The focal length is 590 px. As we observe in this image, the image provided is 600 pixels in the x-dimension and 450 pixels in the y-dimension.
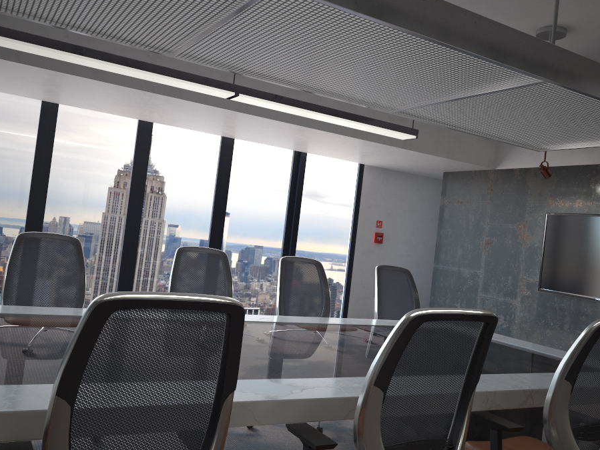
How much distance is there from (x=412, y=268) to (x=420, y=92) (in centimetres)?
639

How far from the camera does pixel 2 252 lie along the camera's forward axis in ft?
22.5

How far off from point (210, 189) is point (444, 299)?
3705 mm

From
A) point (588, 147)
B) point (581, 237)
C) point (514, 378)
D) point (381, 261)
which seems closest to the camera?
point (514, 378)

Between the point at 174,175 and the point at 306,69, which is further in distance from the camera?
the point at 174,175

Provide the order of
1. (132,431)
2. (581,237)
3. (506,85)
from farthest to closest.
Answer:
(581,237) → (506,85) → (132,431)

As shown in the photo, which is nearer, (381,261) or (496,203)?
(496,203)

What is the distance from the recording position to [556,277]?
6.90 meters

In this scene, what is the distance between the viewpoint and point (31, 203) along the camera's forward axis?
6.98m

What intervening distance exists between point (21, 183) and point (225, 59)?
4492mm

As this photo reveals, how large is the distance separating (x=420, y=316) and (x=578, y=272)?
5.57 metres

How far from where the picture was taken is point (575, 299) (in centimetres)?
680

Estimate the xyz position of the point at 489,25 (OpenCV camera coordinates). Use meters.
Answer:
(0.92, -0.97, 2.85)

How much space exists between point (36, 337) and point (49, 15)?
1.63 meters

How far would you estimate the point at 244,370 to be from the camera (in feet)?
8.18

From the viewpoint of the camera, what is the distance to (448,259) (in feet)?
28.3

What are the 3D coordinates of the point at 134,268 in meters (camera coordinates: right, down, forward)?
(-2.12, 0.56, 7.61)

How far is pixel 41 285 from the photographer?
12.2ft

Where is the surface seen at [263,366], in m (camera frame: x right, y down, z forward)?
(-0.16, 0.62, 2.61)

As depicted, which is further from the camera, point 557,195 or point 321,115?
point 557,195

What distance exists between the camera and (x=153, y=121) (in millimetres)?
7313

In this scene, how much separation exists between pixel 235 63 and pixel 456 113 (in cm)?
161

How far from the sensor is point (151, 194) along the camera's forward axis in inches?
303
